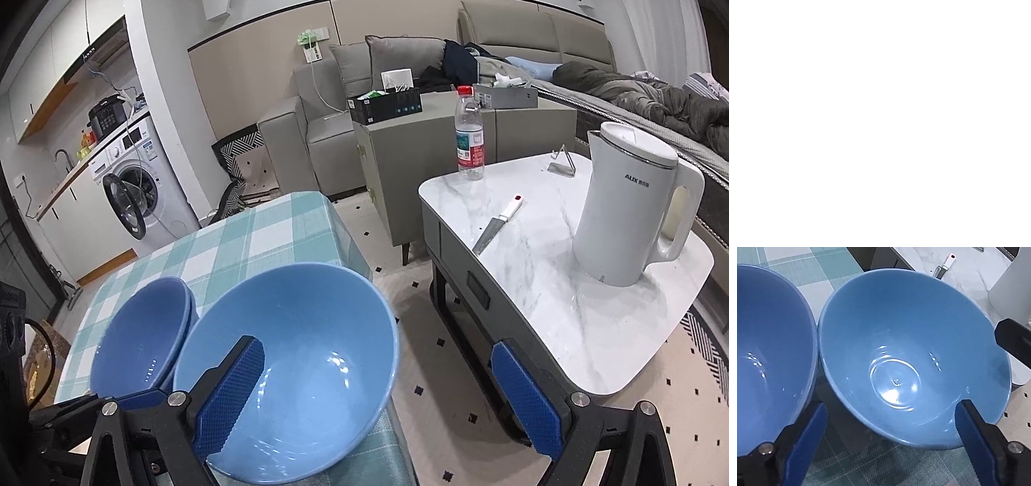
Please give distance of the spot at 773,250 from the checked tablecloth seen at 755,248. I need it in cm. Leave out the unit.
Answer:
3.8
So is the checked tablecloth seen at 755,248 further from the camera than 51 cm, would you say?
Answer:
Nope.
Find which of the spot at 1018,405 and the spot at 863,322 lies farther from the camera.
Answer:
spot at 1018,405
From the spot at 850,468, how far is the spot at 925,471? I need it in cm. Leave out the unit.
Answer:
7.3
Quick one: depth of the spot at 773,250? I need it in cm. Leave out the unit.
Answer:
29.8
